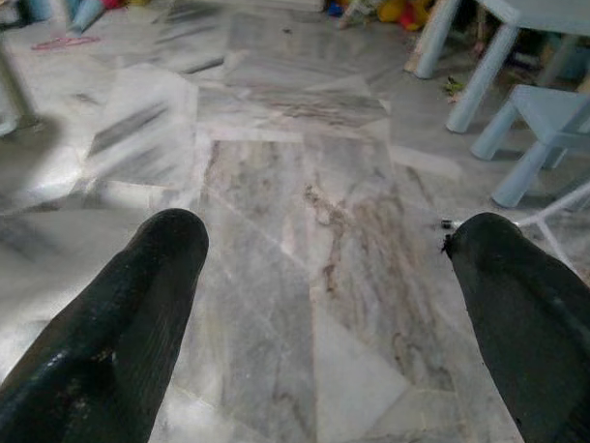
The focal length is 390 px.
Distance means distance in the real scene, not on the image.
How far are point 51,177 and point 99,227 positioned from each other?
24.9cm

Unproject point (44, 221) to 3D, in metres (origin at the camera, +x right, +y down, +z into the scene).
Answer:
(-0.653, -0.001, 1.022)

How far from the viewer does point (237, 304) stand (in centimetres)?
94.4

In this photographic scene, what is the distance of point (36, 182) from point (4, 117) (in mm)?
327

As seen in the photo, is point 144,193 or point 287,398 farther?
point 144,193

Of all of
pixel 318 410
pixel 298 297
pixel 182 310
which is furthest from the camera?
pixel 298 297

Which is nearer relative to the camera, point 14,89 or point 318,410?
point 318,410

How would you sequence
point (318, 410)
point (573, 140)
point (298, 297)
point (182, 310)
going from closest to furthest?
point (182, 310)
point (318, 410)
point (298, 297)
point (573, 140)

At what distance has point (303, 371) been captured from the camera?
86.4 cm

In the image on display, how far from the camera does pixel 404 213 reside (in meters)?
1.218

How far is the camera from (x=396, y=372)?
0.889m

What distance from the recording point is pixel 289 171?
1271 mm

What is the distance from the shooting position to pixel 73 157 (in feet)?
3.905

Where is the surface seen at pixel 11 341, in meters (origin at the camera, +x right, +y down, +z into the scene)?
(-0.595, 0.252, 0.825)

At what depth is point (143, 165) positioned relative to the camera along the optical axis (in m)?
1.204

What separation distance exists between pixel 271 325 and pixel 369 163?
69.1 cm

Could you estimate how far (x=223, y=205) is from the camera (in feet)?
3.744

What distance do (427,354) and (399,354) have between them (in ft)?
0.229

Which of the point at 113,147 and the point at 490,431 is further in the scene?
the point at 113,147

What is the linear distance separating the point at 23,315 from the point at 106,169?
478mm

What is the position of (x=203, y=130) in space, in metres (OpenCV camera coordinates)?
(-0.316, -0.316, 1.355)

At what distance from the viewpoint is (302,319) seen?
94.1cm
